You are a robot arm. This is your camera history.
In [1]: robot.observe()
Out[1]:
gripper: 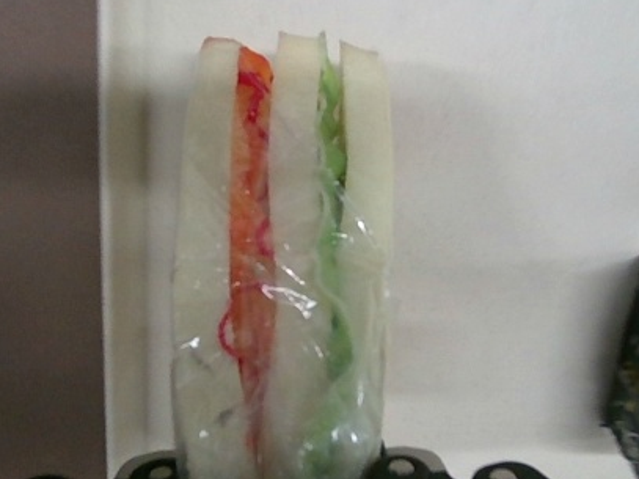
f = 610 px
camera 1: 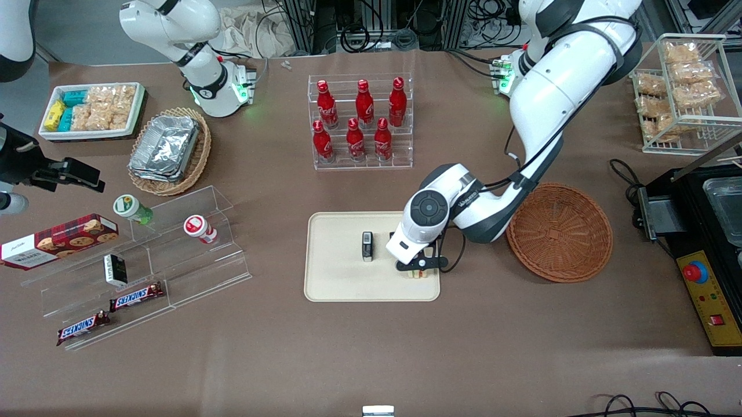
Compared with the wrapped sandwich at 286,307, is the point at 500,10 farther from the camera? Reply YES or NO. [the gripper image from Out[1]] YES
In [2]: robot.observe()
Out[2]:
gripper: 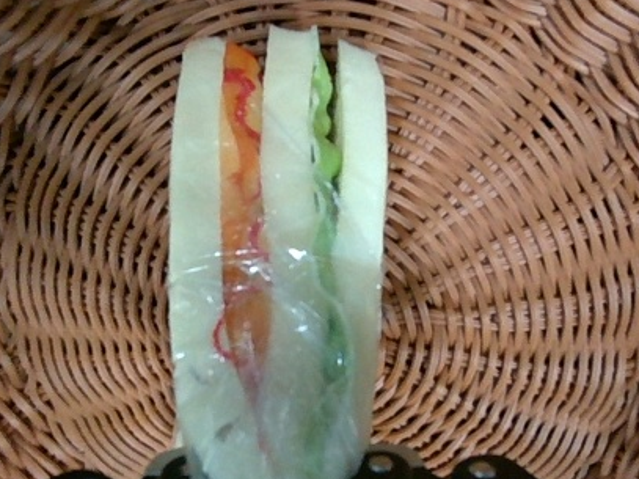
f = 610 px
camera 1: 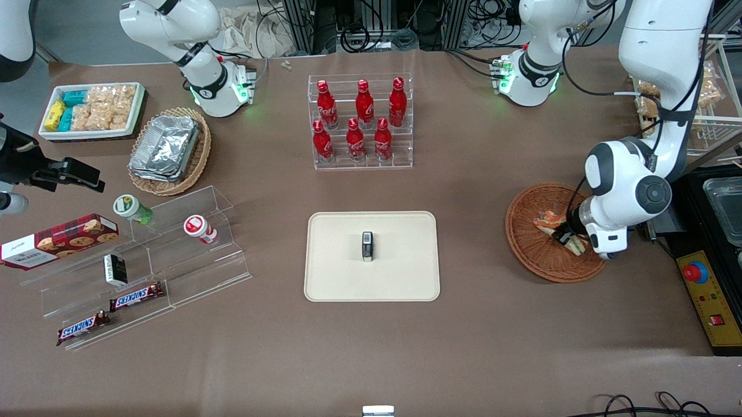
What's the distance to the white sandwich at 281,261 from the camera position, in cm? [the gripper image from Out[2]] about 12.0 cm
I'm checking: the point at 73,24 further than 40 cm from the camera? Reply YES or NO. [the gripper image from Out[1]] NO
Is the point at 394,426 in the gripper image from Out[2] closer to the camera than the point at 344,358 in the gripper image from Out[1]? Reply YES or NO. NO
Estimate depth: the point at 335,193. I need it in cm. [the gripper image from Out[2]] about 13.0 cm
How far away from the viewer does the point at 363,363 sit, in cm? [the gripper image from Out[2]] about 12.1 cm
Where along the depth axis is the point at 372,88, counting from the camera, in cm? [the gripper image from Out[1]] about 13.4 cm
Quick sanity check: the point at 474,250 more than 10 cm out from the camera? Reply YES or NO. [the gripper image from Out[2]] YES
